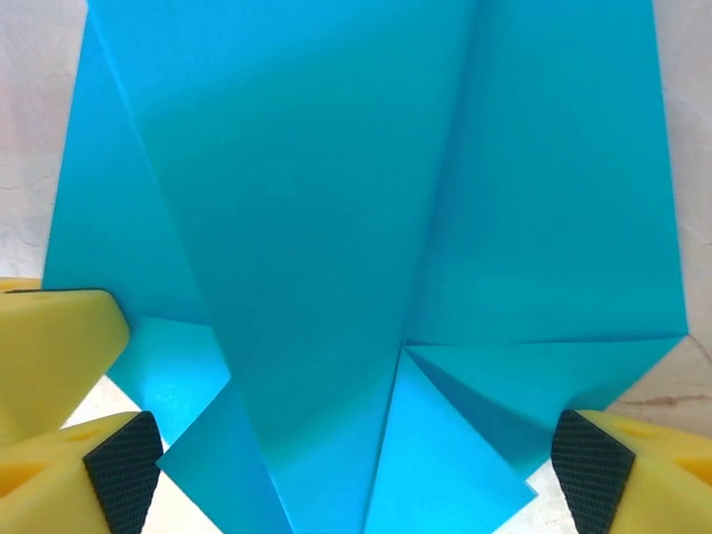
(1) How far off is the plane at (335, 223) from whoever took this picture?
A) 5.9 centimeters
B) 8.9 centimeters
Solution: B
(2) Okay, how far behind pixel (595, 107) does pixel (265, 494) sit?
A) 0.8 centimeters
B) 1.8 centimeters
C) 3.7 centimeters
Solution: C
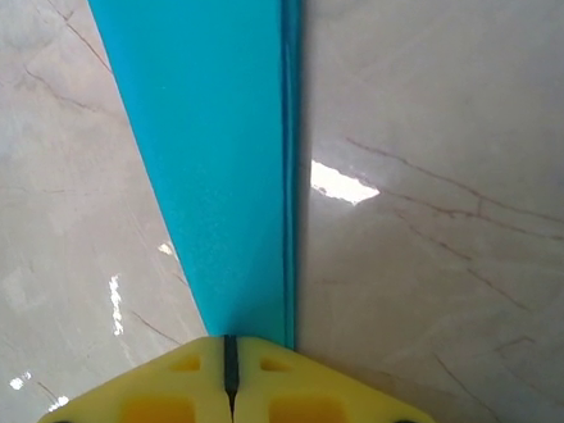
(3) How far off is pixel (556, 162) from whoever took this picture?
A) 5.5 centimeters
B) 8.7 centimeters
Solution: A
